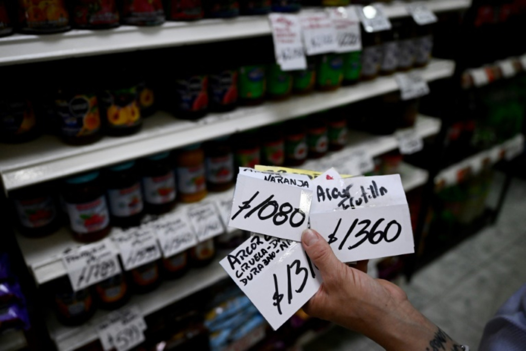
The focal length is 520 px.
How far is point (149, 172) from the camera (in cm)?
91.8
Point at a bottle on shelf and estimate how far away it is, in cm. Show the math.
Pixel: (87, 207)
Edges: (80, 174), (92, 241)
Size in pixels = sqrt((92 - 80)**2 + (241 - 174)**2) = 68 px
True size ~ 11.0 cm
Depth = focal length * true size / size in pixels = 520 * 11.0 / 68 = 84.1 cm
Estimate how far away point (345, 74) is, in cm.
115.5
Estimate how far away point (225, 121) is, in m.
0.940
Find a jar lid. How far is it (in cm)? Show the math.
Pixel: (83, 178)
Edges: (65, 182), (99, 173)
Size in pixels = sqrt((99 - 65)**2 + (182 - 173)**2) = 35 px
True size ~ 5.5 cm
Depth = focal length * true size / size in pixels = 520 * 5.5 / 35 = 81.7 cm
